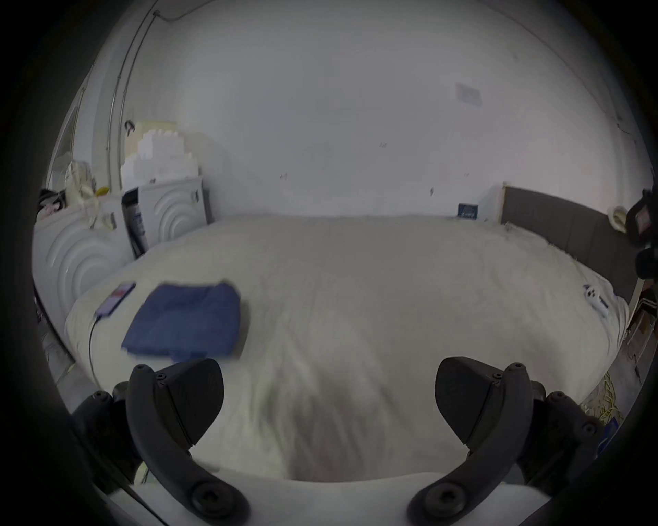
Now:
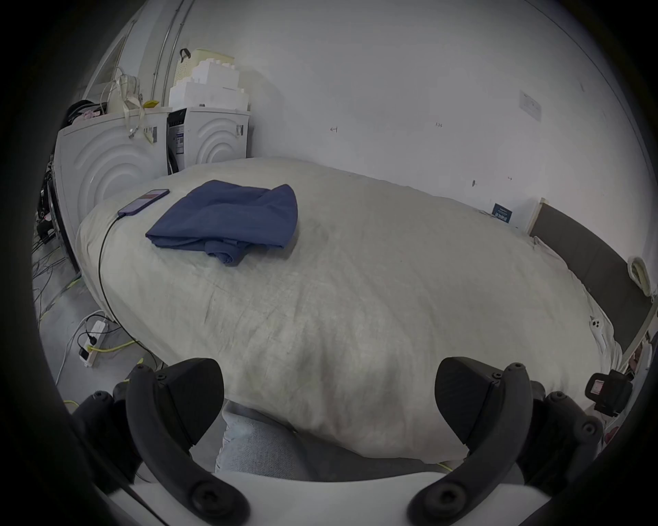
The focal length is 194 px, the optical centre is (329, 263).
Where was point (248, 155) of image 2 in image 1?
[209, 219]
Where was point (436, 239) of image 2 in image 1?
[394, 281]
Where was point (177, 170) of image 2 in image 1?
[142, 251]
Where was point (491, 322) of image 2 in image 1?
hidden
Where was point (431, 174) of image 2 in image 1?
[387, 195]
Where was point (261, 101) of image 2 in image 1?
[210, 162]
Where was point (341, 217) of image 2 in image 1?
[291, 289]
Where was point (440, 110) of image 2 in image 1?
[380, 129]
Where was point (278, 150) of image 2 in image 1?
[236, 209]
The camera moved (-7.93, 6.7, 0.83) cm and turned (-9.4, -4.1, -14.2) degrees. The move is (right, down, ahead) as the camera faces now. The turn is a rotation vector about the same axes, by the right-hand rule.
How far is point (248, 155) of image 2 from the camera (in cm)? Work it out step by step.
In image 1: (209, 219)
Lens distortion: too large to triangulate
Estimated depth ≈ 130.0 cm
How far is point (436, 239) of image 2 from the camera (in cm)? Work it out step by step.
In image 1: (394, 281)
Lens distortion: too large to triangulate
Estimated depth ≈ 40.5 cm
